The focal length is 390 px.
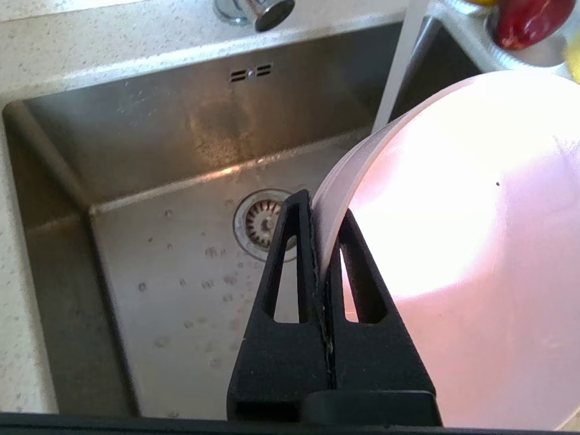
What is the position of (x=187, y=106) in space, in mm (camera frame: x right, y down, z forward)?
(-119, -129, 453)

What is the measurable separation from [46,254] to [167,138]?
0.21 meters

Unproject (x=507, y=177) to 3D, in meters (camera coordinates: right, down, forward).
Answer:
(0.098, -0.018, 0.181)

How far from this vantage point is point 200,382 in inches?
18.17

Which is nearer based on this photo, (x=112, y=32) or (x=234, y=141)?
(x=112, y=32)

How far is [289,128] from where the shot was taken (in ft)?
1.86

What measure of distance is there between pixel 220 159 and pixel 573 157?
45.2 cm

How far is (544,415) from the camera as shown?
158 mm

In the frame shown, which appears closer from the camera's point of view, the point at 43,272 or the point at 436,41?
the point at 43,272

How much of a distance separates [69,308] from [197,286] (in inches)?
7.18

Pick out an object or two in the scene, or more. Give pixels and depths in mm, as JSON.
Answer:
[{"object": "pale pink bowl", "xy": [491, 242], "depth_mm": 191}]

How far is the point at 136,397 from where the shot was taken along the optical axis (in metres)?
0.44

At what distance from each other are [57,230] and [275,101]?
0.968ft

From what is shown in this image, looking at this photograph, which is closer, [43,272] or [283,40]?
[43,272]

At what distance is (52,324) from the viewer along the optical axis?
0.29 m

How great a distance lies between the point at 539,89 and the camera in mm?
144

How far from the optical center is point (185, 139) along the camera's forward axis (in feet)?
1.63

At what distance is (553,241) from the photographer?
0.18 meters
